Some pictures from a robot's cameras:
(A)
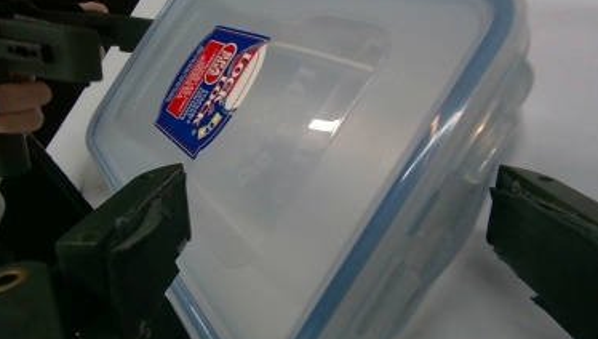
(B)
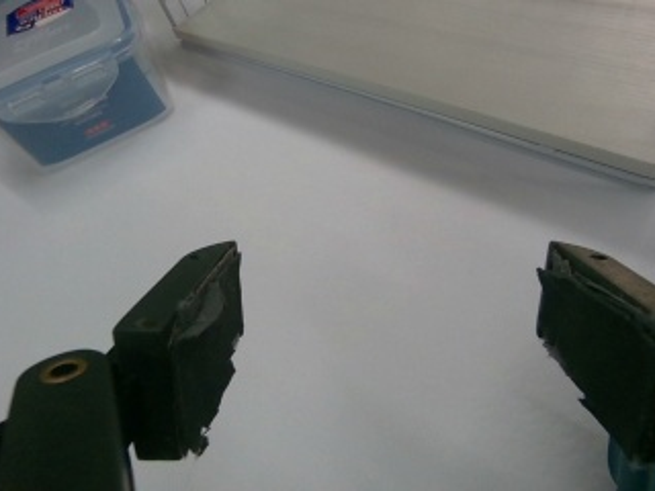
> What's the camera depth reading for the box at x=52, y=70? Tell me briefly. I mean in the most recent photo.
It's roughly 301 mm from the lens.
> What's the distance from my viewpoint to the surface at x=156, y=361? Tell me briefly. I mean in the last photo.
Somewhere near 69 mm.
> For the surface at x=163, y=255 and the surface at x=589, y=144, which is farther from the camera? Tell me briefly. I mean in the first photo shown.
The more distant is the surface at x=589, y=144.
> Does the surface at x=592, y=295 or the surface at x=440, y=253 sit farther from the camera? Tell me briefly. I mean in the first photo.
Looks like the surface at x=440, y=253.
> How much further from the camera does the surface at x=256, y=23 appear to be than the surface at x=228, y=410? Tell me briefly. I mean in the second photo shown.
I'd say 162 mm.
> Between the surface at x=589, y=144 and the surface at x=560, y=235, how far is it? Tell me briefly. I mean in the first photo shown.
Approximately 73 mm.
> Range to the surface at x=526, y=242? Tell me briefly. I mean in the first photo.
Somewhere near 78 mm.
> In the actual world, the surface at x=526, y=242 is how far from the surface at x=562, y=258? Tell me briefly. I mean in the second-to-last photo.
Close to 9 mm.
